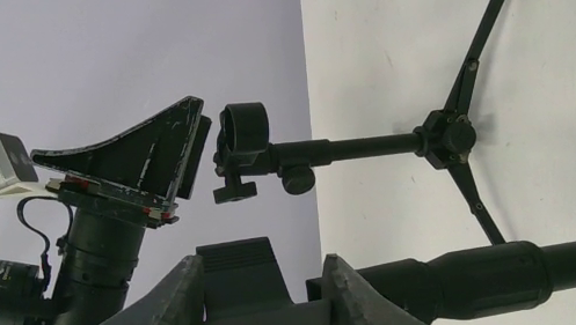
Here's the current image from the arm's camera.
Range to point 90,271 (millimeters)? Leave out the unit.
362
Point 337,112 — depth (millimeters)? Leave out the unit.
651
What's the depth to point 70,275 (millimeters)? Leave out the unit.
361
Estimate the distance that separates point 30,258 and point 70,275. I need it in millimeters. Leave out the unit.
421
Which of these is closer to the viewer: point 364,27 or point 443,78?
point 443,78
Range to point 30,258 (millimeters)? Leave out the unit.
716
